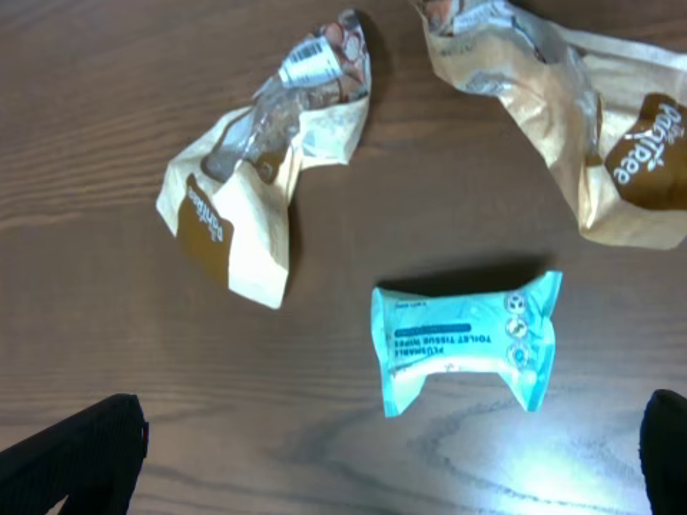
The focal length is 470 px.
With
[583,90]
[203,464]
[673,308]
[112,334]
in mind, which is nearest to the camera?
[583,90]

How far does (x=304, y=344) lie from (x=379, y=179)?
0.14 meters

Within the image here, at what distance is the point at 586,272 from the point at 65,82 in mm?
479

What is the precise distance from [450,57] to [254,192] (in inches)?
5.94

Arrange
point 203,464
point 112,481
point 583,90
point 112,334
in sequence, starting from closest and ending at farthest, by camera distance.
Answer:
point 112,481, point 583,90, point 203,464, point 112,334

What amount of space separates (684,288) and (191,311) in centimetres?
36.2

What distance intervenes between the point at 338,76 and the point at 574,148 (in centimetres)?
15.8

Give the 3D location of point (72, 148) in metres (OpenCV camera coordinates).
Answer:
(-0.253, -0.102, 0.443)

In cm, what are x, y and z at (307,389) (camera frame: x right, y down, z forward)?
(-2.8, 10.3, 36.2)

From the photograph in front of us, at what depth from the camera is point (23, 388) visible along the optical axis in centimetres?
46.4

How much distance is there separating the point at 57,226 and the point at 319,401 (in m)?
0.30

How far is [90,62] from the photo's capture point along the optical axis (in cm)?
43.6

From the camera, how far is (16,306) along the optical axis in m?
0.47

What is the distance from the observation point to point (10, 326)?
470 millimetres

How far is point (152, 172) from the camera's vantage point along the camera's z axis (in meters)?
0.41

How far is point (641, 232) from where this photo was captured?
0.23 m

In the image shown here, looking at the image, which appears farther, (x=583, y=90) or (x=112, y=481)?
(x=583, y=90)

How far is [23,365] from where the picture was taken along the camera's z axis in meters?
0.46

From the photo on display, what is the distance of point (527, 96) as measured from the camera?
299mm

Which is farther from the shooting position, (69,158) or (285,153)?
(69,158)

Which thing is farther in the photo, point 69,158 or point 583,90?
point 69,158

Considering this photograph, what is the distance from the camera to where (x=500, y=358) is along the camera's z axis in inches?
10.54

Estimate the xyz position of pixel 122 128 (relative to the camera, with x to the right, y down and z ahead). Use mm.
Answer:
(-197, -116, 423)
